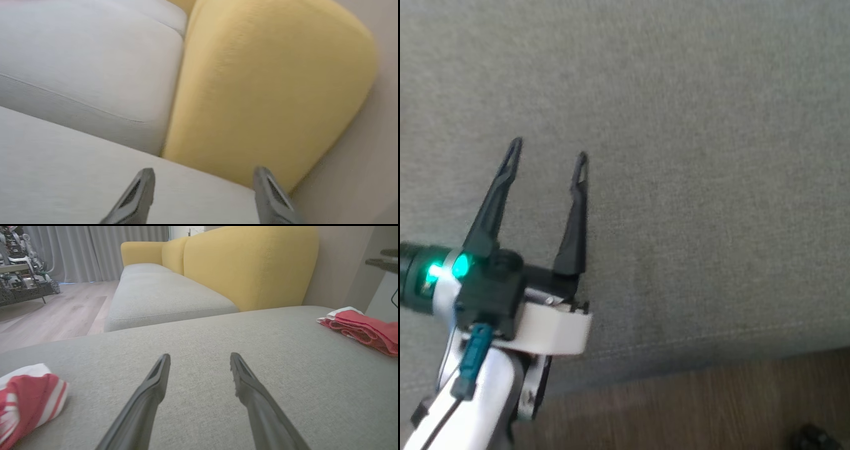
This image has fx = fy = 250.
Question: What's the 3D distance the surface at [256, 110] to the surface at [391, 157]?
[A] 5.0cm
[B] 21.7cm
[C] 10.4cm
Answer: [B] 21.7cm

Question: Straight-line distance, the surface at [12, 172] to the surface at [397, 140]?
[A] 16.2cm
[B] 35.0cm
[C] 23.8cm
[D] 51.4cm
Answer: [D] 51.4cm

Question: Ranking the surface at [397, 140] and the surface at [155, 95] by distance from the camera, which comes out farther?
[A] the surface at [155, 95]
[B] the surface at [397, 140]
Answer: [A] the surface at [155, 95]

